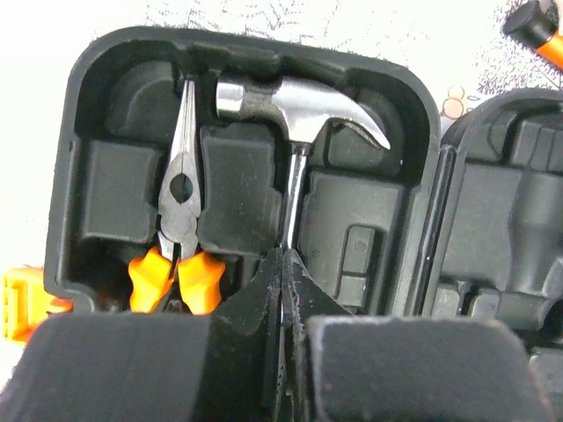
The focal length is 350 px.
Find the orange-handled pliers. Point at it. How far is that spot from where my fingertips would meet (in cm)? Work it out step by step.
Where the fingertips would meet: at (283, 258), depth ≈ 14.9 cm
Orange-handled pliers: at (172, 259), depth ≈ 14.7 cm
Forward = object depth - fingertip depth = 14.7 - 14.9 = -0.2 cm
Right of the fingertips ≈ -4.7 cm
Down from the fingertips ≈ 0.1 cm
Total distance = √(forward² + right² + down²) = √((-0.2)² + (-4.7)² + 0.1²) = 4.7 cm
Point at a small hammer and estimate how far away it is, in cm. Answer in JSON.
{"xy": [300, 105], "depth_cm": 13.6}
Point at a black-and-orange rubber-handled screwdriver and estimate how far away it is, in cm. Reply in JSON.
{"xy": [529, 25], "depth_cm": 15.0}
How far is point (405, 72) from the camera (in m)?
0.13
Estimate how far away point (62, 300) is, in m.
0.14
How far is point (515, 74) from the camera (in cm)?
16.5
